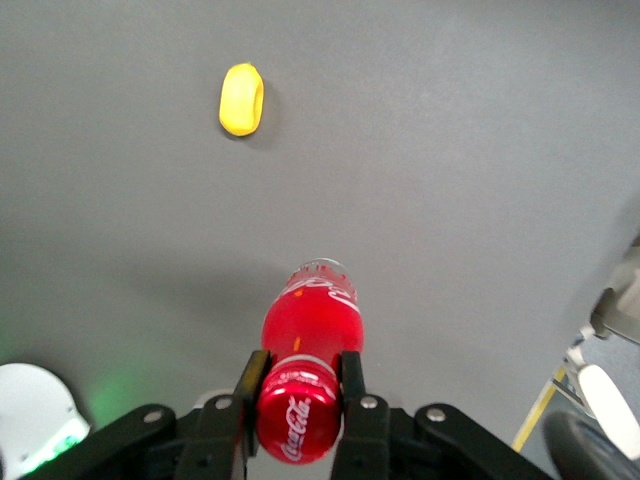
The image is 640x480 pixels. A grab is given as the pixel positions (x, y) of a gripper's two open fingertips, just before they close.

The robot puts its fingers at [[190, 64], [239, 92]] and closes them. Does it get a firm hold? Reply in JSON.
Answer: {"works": false, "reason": "finger_hits_object"}

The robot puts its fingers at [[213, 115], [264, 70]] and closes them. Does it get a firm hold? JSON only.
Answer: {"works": true}

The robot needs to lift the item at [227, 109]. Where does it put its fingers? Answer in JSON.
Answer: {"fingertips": [[218, 96], [270, 108]]}

